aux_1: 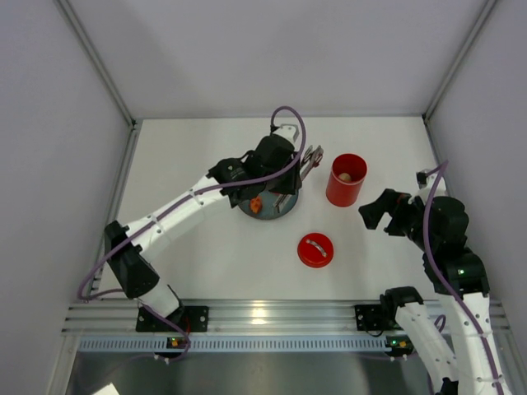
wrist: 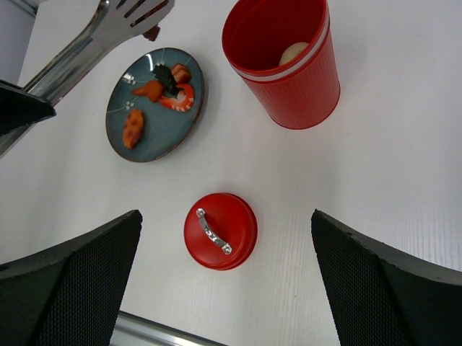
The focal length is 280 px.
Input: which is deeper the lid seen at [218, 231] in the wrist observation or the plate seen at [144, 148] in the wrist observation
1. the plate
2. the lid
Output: 1
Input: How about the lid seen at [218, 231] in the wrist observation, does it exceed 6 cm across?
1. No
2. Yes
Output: 2
